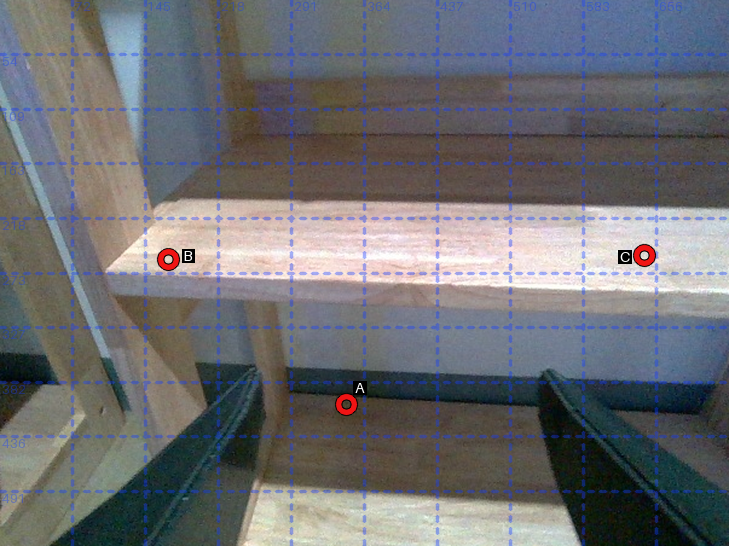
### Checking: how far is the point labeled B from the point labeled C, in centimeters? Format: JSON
{"value_cm": 28.8}

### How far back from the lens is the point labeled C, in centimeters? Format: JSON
{"value_cm": 28.8}

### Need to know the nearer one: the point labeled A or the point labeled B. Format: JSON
{"value": "point labeled B"}

